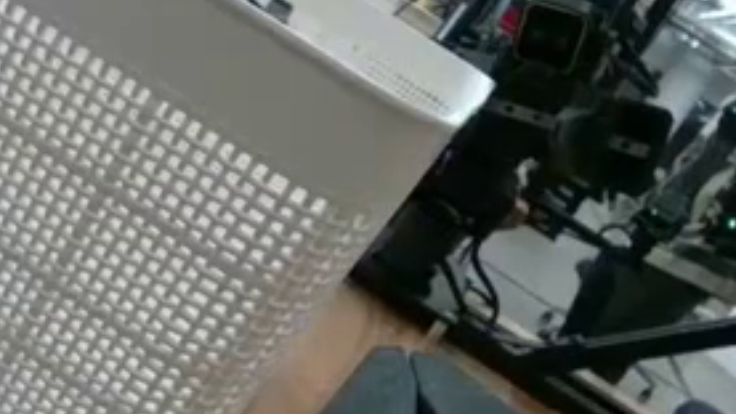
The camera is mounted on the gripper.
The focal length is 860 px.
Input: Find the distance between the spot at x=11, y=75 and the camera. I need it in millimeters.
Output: About 181 mm.
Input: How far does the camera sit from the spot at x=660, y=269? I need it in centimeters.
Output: About 240 cm.
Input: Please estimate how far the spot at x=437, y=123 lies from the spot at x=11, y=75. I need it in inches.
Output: About 4 in.
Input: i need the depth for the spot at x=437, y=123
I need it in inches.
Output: About 7 in.
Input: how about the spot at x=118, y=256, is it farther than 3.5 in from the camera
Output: Yep.
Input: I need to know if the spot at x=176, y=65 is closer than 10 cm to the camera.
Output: Nope.
